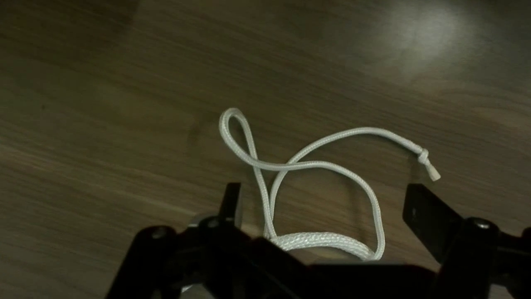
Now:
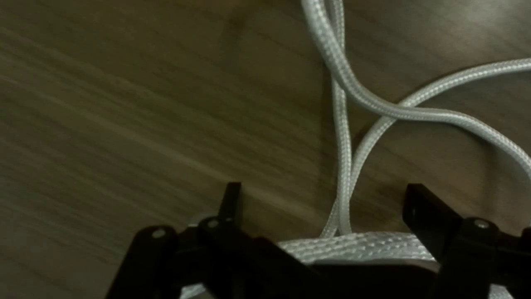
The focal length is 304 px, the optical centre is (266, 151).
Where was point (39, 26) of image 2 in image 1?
[88, 149]
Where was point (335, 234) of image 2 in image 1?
[270, 240]
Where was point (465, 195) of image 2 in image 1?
[340, 205]
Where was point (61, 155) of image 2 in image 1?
[103, 217]
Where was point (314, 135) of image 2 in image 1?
[246, 184]
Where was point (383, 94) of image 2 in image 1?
[279, 156]
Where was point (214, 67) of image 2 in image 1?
[184, 156]
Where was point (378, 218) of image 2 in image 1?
[294, 226]
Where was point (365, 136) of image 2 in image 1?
[274, 181]
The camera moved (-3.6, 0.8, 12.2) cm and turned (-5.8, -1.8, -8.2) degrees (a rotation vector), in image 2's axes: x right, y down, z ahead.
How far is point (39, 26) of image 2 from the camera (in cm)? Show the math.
Same point in image 1: (88, 149)
Lens distortion: small
With the camera's turn undone = (88, 149) rotated by (5.8, 1.8, 8.2) degrees = (103, 94)
Disparity in y = 94 − 26 = 68 px
Pixels from centre = 94 − 151 = -57 px
Depth = (focal length × move down − pixels from centre × move ahead) / disparity = (304 × 0.8 − (-57) × 12.2) / 68 = (243.2 − (-695.4)) / 68 = 938.6 / 68 = 13.8 cm
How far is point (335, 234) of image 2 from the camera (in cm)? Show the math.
Same point in image 1: (270, 240)
Lens distortion: small
With the camera's turn undone = (270, 240) rotated by (5.8, 1.8, 8.2) degrees = (269, 208)
Disparity in x = 269 − 335 = -66 px
Pixels from centre = 269 − 266 = 3 px
Depth = (focal length × move right − pixels from centre × move ahead) / disparity = (304 × (-3.6) − 3 × 12.2) / (-66) = (-1094.4 − 36.6) / (-66) = -1131 / (-66) = 17.1 cm
